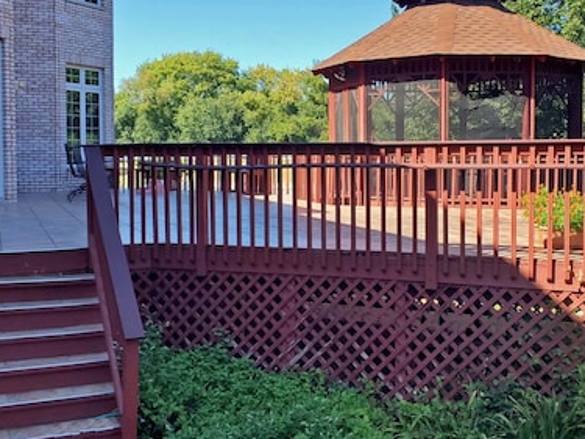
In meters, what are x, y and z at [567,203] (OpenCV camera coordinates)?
(2.02, -0.11, 4.87)

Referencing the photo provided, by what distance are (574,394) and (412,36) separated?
27.5 ft

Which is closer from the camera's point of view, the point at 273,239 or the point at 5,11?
the point at 273,239

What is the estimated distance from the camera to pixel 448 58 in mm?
10756

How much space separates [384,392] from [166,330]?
1.89 metres

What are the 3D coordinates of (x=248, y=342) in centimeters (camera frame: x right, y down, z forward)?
(-34, 99, 565)

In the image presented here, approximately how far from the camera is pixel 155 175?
579 centimetres

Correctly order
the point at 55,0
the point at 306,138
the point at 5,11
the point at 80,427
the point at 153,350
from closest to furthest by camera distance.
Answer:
the point at 80,427 < the point at 153,350 < the point at 5,11 < the point at 55,0 < the point at 306,138

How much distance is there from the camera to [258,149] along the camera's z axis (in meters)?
5.60

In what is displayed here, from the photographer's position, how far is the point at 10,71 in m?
10.6

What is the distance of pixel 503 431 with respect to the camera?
4571 mm

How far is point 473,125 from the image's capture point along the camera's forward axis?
11610mm

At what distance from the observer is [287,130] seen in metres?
37.1

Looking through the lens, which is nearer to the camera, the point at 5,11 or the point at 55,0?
the point at 5,11

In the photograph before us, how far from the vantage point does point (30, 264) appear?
555cm

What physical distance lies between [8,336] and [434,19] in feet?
31.9

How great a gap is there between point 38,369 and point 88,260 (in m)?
1.20

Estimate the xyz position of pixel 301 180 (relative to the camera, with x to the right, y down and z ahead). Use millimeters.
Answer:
(180, -708, 12303)

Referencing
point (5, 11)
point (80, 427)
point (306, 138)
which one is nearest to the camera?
point (80, 427)

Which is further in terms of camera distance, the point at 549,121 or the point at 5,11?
the point at 549,121

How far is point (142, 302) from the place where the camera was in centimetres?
594

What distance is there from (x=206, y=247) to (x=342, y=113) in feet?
24.7

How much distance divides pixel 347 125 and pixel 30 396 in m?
8.82
